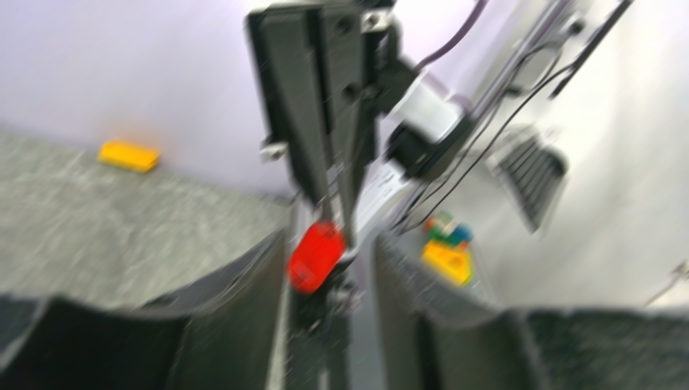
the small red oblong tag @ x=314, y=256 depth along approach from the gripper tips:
0.3 in
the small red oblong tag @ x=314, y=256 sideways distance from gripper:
0.3 in to the left
